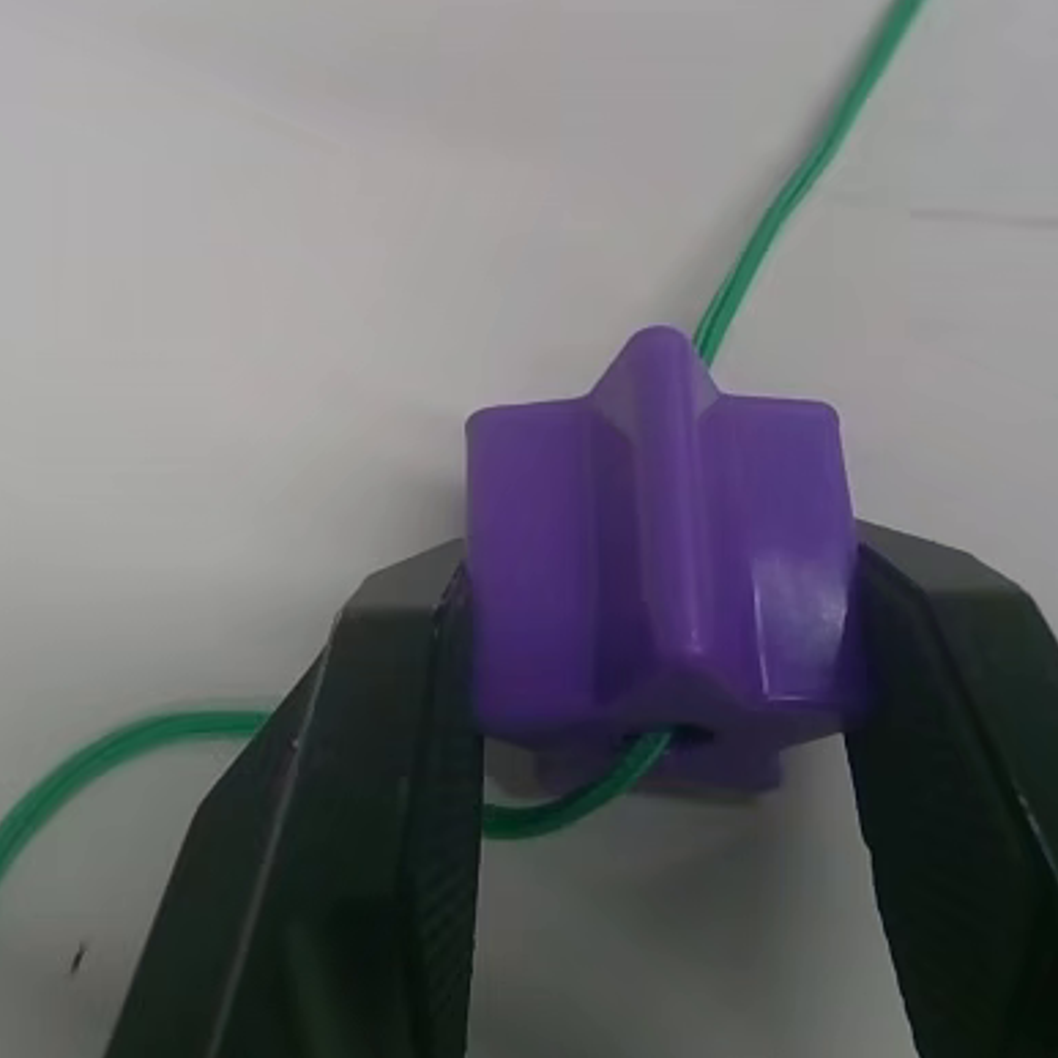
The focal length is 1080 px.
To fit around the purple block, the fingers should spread three centimetres.
